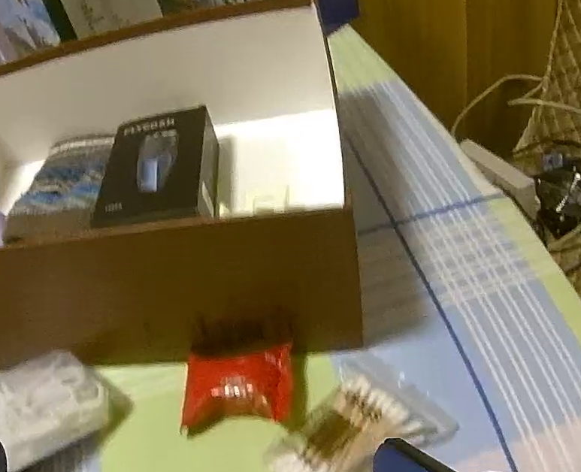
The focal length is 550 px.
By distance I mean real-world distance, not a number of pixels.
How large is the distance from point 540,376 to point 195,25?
35.3 centimetres

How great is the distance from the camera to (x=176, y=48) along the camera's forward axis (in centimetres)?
43.9

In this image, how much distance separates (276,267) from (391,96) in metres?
0.29

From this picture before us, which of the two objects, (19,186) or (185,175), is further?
(19,186)

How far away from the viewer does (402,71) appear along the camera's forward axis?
85.1 centimetres

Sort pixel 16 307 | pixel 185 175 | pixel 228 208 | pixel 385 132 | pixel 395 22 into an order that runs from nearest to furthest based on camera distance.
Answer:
1. pixel 16 307
2. pixel 185 175
3. pixel 228 208
4. pixel 385 132
5. pixel 395 22

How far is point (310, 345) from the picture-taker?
322 mm

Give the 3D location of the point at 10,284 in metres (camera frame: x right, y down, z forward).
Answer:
(-0.153, 0.024, 0.280)

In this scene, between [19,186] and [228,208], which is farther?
[19,186]

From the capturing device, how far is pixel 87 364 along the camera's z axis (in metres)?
0.34

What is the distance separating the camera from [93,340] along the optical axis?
32.1 cm

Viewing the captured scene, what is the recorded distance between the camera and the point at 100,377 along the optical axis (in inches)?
13.36

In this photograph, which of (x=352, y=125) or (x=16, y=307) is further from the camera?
(x=352, y=125)

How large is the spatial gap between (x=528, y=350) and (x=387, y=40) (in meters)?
0.61

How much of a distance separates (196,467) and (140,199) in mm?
187

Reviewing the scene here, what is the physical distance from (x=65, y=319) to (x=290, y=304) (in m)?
0.13

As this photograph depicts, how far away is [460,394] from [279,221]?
14.5 centimetres

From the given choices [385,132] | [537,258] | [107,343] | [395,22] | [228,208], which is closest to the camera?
[107,343]

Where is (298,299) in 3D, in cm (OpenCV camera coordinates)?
(0.4, 3.3, 29.1)

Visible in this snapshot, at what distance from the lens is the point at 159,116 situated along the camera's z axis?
17.73 inches

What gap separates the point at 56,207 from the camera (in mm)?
416

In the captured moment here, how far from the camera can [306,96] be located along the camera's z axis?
1.559 ft

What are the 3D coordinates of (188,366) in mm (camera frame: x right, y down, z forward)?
(-63, 81, 337)
